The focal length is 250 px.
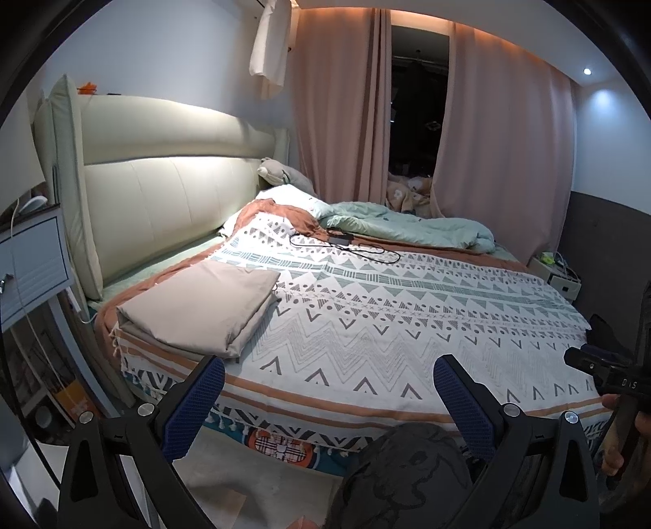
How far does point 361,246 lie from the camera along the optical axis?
45.73 inches

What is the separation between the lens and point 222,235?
1.181 meters

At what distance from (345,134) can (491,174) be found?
3.922 feet

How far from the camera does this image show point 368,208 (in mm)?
1647

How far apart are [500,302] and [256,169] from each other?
60.58 inches

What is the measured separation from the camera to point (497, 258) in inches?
50.31

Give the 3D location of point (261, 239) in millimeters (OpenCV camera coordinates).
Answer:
(-283, -189, 1054)

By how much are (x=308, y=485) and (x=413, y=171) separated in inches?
94.61

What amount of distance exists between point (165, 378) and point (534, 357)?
2.900ft

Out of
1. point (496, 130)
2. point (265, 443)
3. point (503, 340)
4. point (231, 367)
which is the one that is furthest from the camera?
point (496, 130)

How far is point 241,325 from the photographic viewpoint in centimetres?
45.6

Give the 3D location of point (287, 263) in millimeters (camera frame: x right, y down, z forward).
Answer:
(-145, -72, 912)

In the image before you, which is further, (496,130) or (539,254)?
(539,254)

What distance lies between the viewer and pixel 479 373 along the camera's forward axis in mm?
424

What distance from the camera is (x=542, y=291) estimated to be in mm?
889

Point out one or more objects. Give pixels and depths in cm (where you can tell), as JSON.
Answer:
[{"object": "rumpled pale-green duvet", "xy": [415, 228], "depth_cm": 151.6}, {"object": "black cable", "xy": [346, 244]}, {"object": "beige folded cloth", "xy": [204, 309], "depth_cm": 48.3}, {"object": "padded cream headboard", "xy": [171, 191], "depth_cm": 78.7}]

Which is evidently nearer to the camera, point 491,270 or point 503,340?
point 503,340

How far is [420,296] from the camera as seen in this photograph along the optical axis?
75.4 centimetres
